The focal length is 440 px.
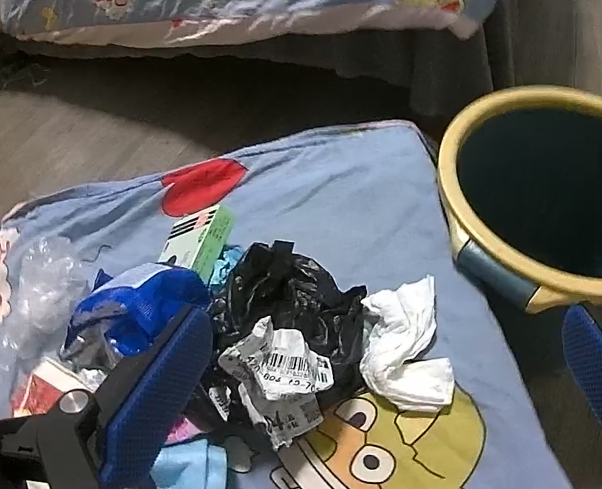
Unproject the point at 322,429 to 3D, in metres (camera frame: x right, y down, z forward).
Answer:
(0.010, 0.125, 0.276)

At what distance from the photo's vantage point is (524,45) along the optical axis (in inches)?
35.50

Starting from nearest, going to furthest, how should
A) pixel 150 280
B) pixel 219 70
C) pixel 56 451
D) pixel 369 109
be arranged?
pixel 56 451 < pixel 150 280 < pixel 369 109 < pixel 219 70

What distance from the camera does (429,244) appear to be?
13.39 inches

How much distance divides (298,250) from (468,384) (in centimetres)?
17.6

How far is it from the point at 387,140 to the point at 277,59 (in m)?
0.389

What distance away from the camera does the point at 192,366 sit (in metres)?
0.105

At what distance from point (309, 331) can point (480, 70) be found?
0.455 metres

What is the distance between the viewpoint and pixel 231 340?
0.244m

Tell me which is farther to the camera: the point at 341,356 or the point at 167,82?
the point at 167,82

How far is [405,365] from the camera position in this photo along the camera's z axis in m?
0.281

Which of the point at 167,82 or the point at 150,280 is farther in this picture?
the point at 167,82

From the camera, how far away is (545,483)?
0.219 meters

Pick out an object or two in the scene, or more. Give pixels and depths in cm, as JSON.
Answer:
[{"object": "blue cartoon-print cushion", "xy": [365, 209], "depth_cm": 37.5}, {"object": "black bag", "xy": [287, 294], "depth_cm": 29.5}, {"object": "green-white box", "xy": [198, 237], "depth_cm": 33.8}, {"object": "yellow-rimmed dark bin", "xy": [571, 201], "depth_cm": 46.0}, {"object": "barcode paper", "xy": [287, 365], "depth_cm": 25.4}, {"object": "blue foil bag", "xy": [138, 301], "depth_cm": 25.6}]

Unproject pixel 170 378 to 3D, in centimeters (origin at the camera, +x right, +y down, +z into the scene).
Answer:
(-3.1, 3.1, 9.3)

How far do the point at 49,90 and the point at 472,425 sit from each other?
1.440 meters

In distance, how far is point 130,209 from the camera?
42.3cm

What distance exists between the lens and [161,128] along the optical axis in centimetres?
91.4
